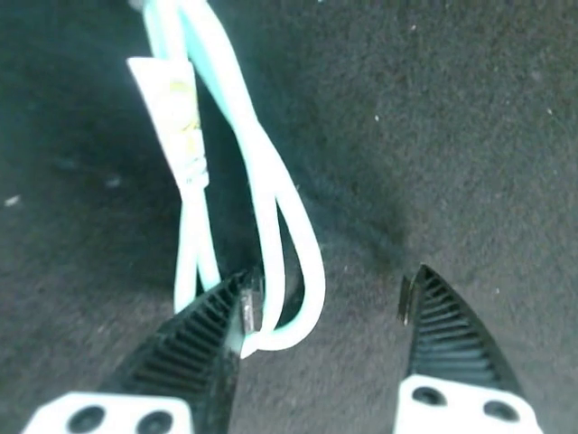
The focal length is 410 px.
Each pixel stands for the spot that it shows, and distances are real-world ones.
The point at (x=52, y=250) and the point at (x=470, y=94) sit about 5.5 in from each other.
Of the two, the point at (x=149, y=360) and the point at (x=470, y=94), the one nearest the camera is the point at (x=149, y=360).
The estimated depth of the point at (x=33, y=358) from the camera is 4.8 in.
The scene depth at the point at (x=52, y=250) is 4.6 in.
